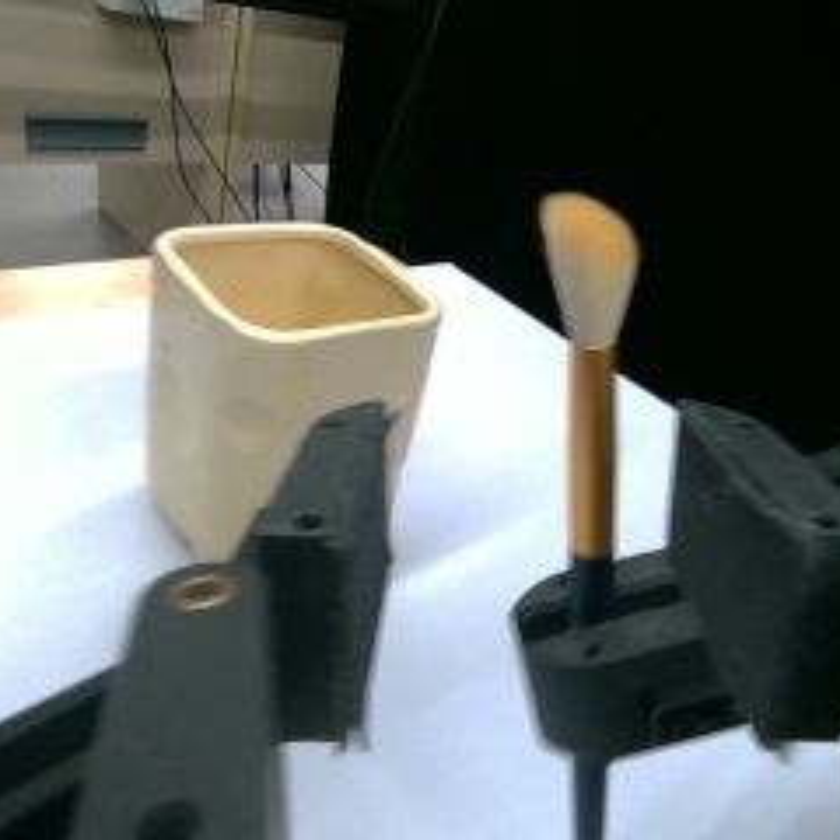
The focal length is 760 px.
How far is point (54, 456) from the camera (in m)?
0.312
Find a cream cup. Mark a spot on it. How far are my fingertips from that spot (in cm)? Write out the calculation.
Where the fingertips would meet: pixel (520, 463), depth ≈ 11.2 cm
Cream cup: pixel (288, 376), depth ≈ 22.6 cm
Ahead = object depth - fingertip depth = 22.6 - 11.2 = 11.4 cm
Right of the fingertips ≈ -5.8 cm
Down from the fingertips ≈ -1.9 cm
Total distance = √(ahead² + right² + down²) = √(11.4² + (-5.8)² + (-1.9)²) = 12.9 cm
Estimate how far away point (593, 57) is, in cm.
107.7
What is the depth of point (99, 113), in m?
1.312
